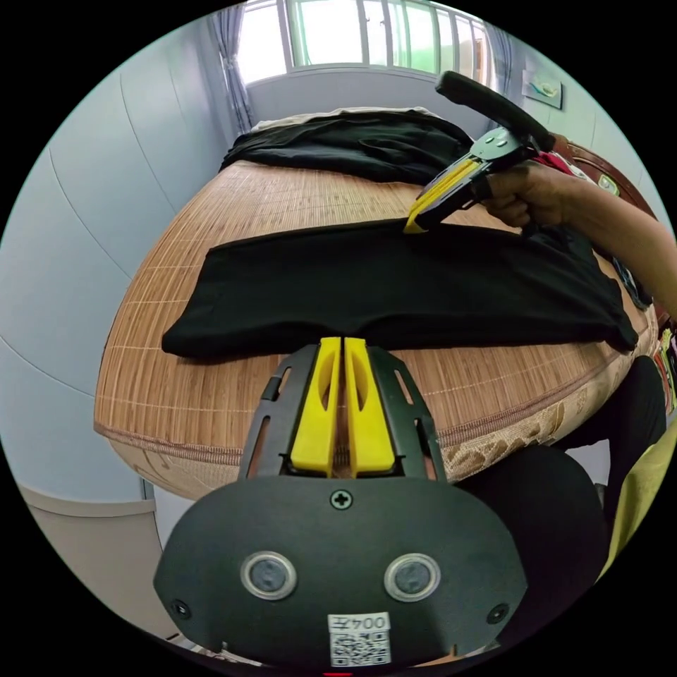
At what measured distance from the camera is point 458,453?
18.3 centimetres

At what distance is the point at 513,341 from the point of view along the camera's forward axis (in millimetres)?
229

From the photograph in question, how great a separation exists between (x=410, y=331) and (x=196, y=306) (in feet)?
1.01

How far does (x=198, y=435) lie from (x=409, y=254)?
38.9 centimetres

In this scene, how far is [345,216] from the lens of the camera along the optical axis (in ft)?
1.26

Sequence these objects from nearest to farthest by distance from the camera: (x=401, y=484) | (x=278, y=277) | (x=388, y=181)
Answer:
(x=401, y=484), (x=278, y=277), (x=388, y=181)

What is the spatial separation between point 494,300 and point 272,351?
1.067 feet

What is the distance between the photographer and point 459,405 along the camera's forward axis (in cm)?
20.2

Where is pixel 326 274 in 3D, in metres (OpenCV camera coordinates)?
(-0.019, -0.100, 0.273)

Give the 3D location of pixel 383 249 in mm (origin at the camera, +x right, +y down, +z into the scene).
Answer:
(67, -148, 286)

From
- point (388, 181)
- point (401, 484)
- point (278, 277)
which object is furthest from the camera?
point (388, 181)

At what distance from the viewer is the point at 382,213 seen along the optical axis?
0.39 m

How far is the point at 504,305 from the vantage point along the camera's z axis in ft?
0.78

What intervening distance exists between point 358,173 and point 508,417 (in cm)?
71.9

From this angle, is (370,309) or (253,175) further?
(253,175)

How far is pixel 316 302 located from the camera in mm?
251

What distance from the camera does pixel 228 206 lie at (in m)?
0.42

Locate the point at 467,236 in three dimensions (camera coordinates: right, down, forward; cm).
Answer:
(23.6, -20.0, 29.1)

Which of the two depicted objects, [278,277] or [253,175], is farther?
[253,175]

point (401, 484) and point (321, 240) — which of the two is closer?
point (401, 484)

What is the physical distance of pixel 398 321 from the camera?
23.1cm

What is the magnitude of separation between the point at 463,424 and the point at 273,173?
91.4 cm

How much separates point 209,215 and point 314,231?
0.36 metres
